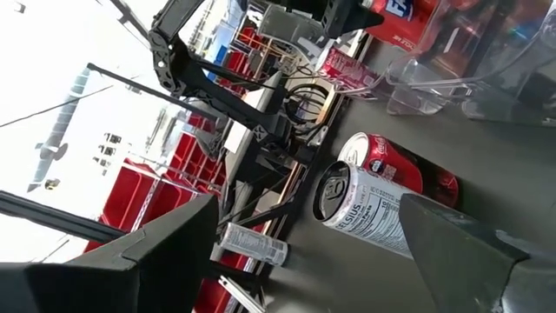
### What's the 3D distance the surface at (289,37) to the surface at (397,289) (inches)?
about 108.2 in

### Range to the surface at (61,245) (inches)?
about 111.5 in

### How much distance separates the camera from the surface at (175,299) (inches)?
about 2.9 in

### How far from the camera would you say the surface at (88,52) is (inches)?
about 115.8 in

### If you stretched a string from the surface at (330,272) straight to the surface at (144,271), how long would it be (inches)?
about 18.2 in

